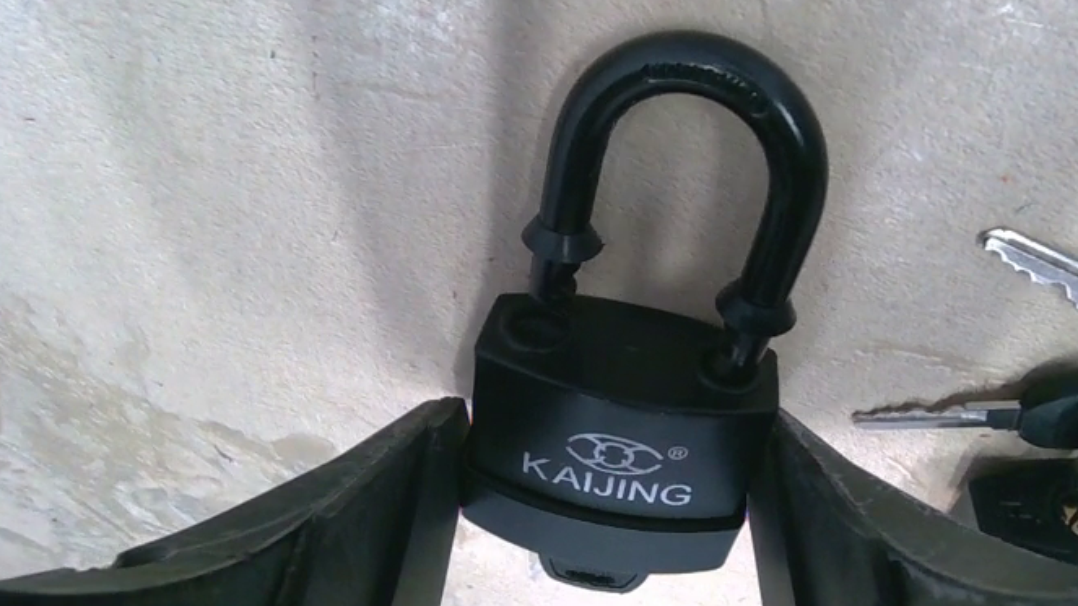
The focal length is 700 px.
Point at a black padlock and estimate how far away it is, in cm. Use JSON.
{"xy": [625, 392], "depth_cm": 11.4}
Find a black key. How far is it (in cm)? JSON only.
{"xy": [1075, 405], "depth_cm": 13.0}
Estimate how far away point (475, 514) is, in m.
0.130
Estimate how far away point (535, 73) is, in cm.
10.5
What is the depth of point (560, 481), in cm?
12.1
